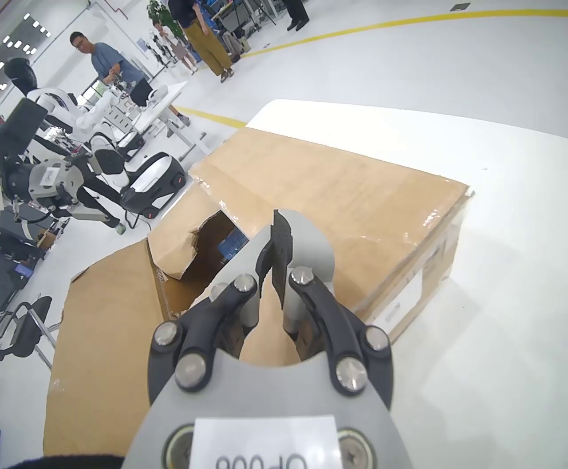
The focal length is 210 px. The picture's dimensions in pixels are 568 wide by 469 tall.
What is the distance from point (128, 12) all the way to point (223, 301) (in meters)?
7.270

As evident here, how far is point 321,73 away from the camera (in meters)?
1.907

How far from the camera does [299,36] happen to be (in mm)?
2671

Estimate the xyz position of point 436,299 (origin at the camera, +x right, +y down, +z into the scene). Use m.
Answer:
(0.182, 0.079, 0.229)

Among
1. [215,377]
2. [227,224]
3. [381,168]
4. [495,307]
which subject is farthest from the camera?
[227,224]

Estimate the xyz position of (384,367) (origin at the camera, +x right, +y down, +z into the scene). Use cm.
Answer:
(3.3, 4.1, 6.1)

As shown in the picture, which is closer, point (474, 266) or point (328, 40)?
point (474, 266)

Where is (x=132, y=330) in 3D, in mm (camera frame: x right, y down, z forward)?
(-142, 102, 208)

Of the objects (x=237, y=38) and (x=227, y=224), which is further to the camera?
(x=237, y=38)

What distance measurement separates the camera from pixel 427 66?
4.113 ft

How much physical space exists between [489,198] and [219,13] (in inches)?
194.85

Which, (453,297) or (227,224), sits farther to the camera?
(227,224)

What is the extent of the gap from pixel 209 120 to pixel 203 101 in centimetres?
91.0

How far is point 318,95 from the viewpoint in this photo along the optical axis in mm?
1745

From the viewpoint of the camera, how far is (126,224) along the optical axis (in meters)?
2.452

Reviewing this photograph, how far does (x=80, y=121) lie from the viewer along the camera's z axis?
4.884ft

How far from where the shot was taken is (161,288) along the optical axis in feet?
0.823

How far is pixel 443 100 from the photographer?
1.082 m

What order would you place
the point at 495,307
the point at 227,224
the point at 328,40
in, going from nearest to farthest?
the point at 495,307, the point at 227,224, the point at 328,40

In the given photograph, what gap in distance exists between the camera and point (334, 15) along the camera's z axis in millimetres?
2446

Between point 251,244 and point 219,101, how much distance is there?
3479 millimetres

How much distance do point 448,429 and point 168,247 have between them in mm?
352

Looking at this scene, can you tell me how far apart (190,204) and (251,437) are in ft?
0.949
